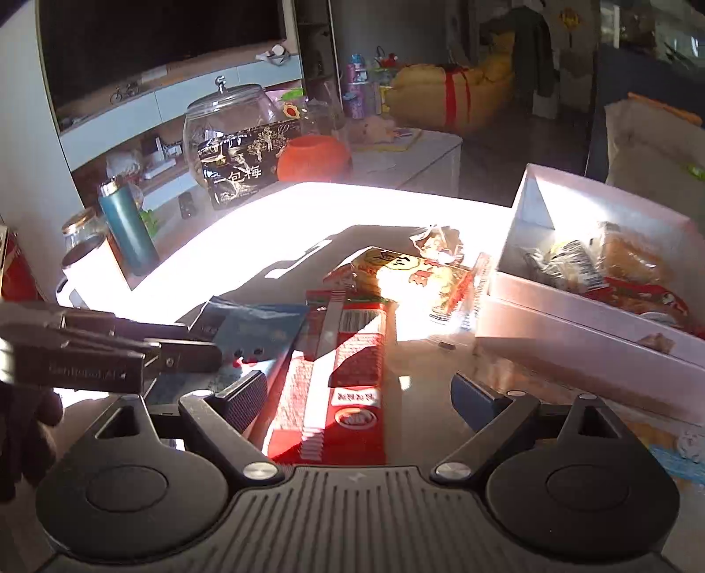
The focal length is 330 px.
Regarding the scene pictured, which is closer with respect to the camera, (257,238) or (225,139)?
(257,238)

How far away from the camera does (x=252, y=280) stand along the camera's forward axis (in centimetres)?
28.4

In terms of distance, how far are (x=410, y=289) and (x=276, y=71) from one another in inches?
89.49

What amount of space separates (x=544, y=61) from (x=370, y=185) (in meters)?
1.40

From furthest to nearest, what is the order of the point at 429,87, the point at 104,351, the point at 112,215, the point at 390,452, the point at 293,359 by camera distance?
1. the point at 429,87
2. the point at 112,215
3. the point at 293,359
4. the point at 390,452
5. the point at 104,351

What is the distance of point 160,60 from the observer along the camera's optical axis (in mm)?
1212

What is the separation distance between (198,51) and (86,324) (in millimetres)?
2028

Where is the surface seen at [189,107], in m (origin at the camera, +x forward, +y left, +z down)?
(0.644, 0.418, -0.477)

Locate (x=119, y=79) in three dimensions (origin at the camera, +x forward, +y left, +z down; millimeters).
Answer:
(1075, 1230, -1129)

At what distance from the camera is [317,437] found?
0.16m

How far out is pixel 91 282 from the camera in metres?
0.36

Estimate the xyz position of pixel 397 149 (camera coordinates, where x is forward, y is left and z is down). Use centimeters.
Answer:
(86.7, -11.6, -42.4)

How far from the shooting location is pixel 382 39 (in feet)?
8.97

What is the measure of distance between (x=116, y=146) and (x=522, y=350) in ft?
6.39

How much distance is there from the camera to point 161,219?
704 millimetres

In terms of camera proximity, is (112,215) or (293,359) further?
(112,215)

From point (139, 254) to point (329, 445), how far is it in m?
0.54

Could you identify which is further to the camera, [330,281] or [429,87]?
[429,87]

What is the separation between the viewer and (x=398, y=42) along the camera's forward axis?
2.95 meters

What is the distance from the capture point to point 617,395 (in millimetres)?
151

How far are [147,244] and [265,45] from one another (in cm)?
199.4

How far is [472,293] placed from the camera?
0.24 meters

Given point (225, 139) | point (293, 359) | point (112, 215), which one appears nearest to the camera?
point (293, 359)
